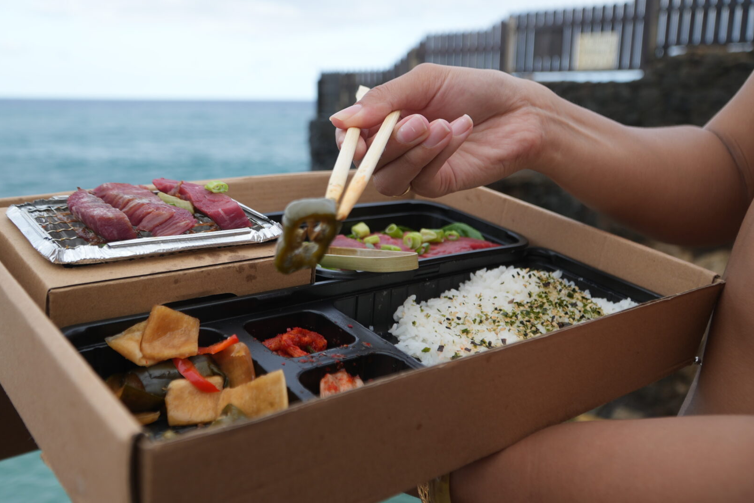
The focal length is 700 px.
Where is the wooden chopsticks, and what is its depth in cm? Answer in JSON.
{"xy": [364, 166], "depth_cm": 33.8}
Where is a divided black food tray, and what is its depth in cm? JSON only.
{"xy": [335, 320], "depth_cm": 40.4}
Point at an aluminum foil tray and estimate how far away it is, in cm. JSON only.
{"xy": [75, 250], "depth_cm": 37.0}
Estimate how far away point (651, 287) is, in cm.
47.2
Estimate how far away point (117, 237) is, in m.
0.39
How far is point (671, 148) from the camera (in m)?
0.49
